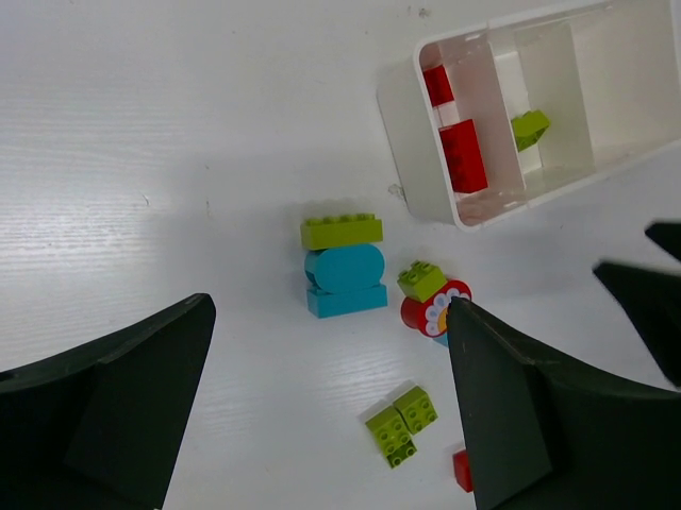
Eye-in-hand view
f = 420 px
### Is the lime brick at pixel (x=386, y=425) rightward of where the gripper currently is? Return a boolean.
true

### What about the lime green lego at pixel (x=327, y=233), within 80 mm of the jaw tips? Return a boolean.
false

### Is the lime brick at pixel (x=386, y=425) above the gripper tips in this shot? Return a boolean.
False.

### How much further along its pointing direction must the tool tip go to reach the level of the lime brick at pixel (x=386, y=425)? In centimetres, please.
About 4.6 cm along the axis.

